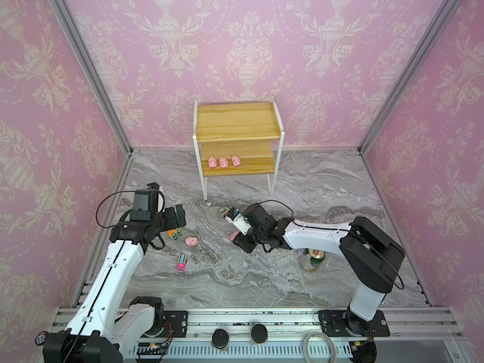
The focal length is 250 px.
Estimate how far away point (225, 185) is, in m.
1.099
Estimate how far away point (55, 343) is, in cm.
38.0
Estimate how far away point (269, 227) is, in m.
0.721
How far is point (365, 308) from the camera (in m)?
0.609
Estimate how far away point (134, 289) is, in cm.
82.8
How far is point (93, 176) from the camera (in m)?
0.984
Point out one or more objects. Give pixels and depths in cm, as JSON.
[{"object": "purple drink bottle", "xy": [44, 340], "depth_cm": 38.3}, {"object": "aluminium base rail", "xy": [221, 322], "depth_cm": 76.9}, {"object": "pink blue toy truck", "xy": [182, 259], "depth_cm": 85.3}, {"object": "wooden two-tier shelf white frame", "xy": [230, 139], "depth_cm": 80.3}]
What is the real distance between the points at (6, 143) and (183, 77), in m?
0.602
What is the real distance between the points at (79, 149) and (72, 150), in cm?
3.6
